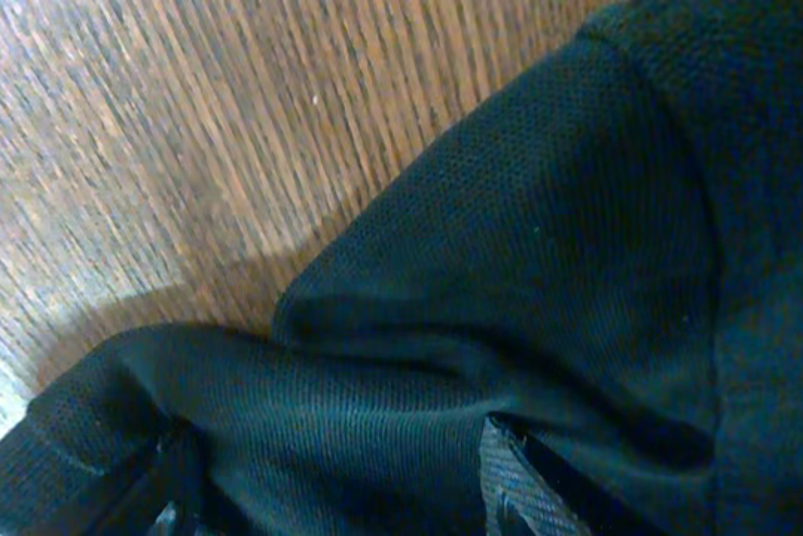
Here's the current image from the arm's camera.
### Give the straight-line distance between the garment at pixel (x=562, y=292) and the tool tip. Give it in inches.
The gap is 2.0 inches.

